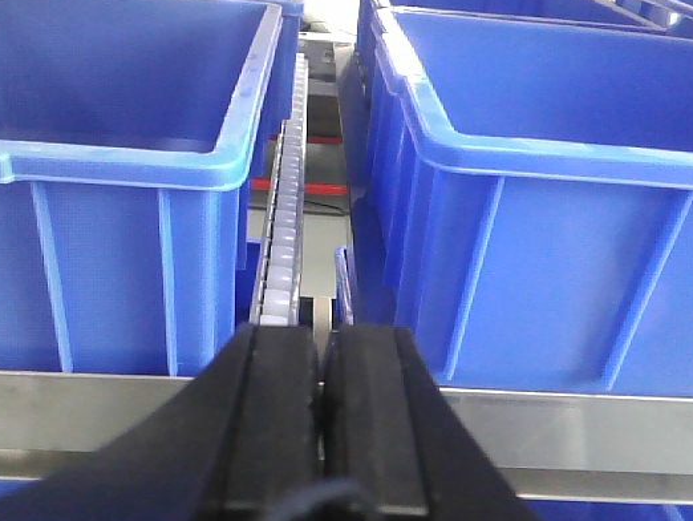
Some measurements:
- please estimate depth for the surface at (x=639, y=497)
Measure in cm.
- 45.6 centimetres
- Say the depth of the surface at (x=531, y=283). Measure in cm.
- 39.9 centimetres
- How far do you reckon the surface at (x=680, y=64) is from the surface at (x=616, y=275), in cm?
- 37.0 centimetres
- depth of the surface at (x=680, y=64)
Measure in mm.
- 659 millimetres
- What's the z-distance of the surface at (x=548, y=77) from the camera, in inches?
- 25.8 inches
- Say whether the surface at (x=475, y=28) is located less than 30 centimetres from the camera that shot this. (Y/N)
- N
